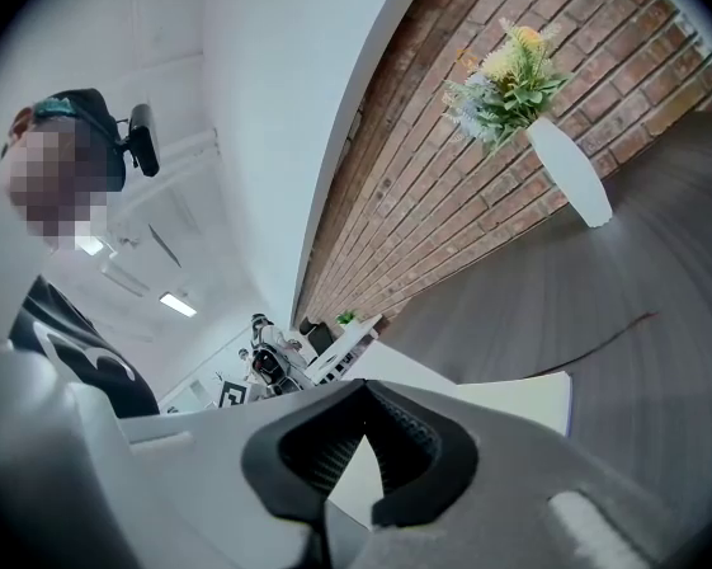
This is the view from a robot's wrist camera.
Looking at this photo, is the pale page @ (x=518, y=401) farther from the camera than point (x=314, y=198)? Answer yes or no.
no
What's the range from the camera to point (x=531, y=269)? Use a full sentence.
Point (x=531, y=269) is at a depth of 29.6 cm.
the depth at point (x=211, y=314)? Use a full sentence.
The distance from the camera to point (x=211, y=314) is 390.7 cm.
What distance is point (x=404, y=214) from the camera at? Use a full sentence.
Measured from the camera, point (x=404, y=214) is 71.7 cm away.
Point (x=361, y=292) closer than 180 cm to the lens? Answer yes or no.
yes
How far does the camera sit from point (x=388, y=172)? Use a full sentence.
In this image, the depth of point (x=388, y=172) is roughly 65.1 cm.
